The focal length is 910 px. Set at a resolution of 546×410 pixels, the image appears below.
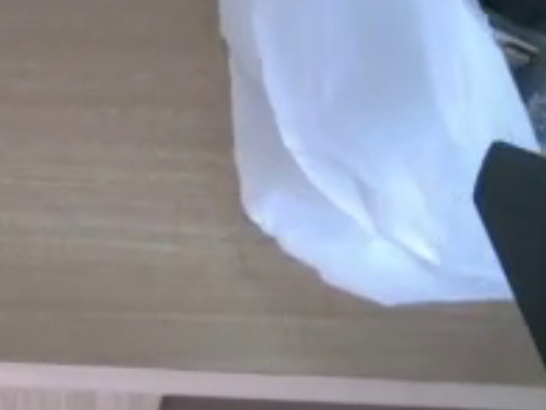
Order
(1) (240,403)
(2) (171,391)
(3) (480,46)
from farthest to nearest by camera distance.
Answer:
(1) (240,403) → (2) (171,391) → (3) (480,46)

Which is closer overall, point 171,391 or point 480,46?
point 480,46

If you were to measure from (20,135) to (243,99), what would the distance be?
119 mm

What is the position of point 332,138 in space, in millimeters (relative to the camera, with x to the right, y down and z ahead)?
(23, -29, 421)

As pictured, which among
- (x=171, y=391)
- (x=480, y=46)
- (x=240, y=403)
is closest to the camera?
(x=480, y=46)

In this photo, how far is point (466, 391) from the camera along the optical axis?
0.457 meters

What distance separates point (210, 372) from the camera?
1.378 ft

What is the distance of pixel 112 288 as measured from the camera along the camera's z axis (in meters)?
0.434

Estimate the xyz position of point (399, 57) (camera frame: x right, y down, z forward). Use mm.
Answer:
(47, -58, 391)

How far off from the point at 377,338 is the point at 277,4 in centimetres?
16.2

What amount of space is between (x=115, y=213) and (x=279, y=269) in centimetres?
8.5

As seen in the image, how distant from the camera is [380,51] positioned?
1.303 feet

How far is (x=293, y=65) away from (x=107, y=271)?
12.9 cm

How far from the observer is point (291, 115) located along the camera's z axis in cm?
43.6

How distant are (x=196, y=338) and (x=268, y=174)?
0.085m

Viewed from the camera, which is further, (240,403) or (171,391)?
(240,403)

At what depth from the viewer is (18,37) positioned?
0.516 meters

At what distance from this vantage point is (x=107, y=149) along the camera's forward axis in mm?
482

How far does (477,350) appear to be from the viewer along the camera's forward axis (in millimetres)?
465

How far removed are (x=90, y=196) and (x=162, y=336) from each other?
0.085 meters

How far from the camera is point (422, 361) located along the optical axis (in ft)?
1.489

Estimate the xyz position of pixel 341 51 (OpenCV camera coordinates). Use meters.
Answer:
(0.026, -0.065, 0.411)
